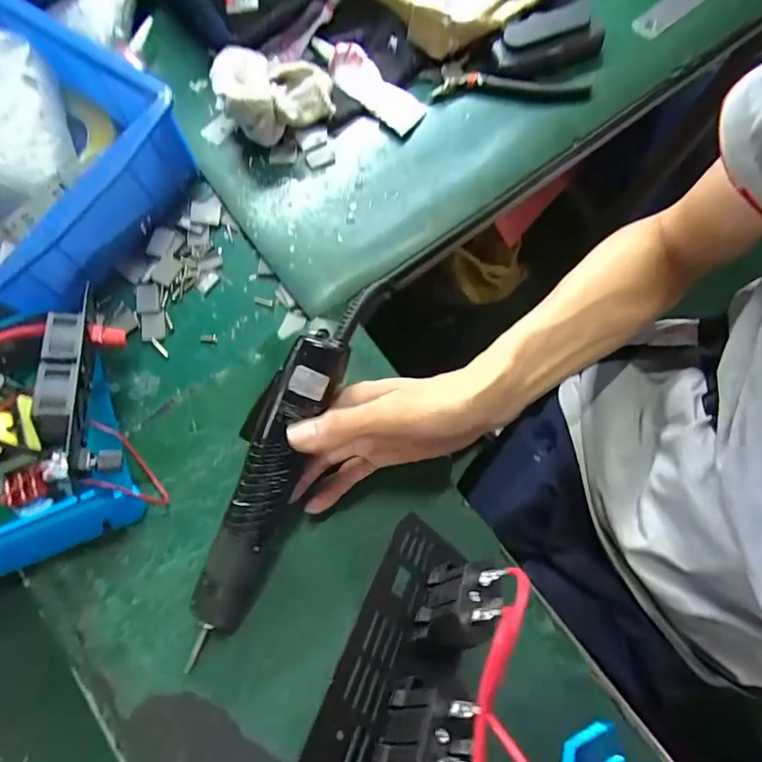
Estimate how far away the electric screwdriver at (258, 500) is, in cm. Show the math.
Opposite edges: (304, 336), (191, 670)
Real span across the line of sight ≈ 23.4 cm
Span in pixels = sqrt((304 - 191)^2 + (670 - 336)^2) = 353 px
Focal length ≈ 470 px
Distance from the camera = focal length * real span / span in pixels = 470 * 23.4 / 353 = 31.2 cm
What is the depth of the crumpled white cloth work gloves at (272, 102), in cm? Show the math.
Opposite edges: (211, 88), (333, 88)
Real span across the line of sight ≈ 10.1 cm
Span in pixels = 333 - 211 = 122 px
Distance from the camera = focal length * real span / span in pixels = 470 * 10.1 / 122 = 38.9 cm
